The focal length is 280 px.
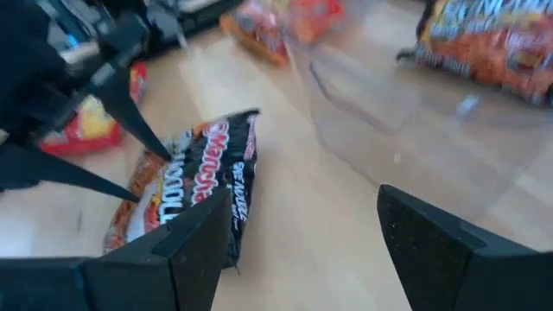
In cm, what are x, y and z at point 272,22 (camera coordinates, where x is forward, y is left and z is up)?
(35.4, 0.4, 16.9)

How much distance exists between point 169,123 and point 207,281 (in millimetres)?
280

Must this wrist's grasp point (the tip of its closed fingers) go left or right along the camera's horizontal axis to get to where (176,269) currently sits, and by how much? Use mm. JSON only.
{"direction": "left", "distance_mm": 31}

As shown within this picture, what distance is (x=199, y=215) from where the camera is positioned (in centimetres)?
8.0

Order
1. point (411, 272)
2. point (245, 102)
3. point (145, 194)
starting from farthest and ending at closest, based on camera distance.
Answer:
1. point (245, 102)
2. point (145, 194)
3. point (411, 272)

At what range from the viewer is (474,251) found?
0.062 m

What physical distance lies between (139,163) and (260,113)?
0.423 ft

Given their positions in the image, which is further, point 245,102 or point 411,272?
point 245,102

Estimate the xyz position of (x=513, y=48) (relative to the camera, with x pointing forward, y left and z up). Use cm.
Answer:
(21.7, -18.5, 8.3)

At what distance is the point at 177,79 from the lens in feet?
1.281

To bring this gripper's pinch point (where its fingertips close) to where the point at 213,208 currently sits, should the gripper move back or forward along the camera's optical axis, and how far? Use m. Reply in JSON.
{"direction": "back", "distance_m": 0.024}

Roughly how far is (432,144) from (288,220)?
132 mm

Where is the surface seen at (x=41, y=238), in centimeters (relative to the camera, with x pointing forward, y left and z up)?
(25.7, 21.7, -7.6)

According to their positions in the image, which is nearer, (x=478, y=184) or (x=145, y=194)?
(x=478, y=184)

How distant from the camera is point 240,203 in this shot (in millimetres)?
204

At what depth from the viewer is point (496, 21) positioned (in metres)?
0.222

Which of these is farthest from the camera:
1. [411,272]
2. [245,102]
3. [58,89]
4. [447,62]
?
[245,102]

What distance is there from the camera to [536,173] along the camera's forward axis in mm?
193

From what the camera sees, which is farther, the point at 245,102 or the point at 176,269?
the point at 245,102

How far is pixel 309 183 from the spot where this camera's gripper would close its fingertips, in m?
0.123

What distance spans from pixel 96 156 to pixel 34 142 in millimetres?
130

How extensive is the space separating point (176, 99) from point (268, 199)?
205mm

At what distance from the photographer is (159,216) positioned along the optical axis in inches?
8.03

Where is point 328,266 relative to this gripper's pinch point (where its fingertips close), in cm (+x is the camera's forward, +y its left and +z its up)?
(7.5, -2.4, -5.4)

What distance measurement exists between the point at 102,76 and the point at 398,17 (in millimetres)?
352

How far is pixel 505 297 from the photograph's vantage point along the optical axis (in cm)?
5.5

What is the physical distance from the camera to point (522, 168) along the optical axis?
0.647 ft
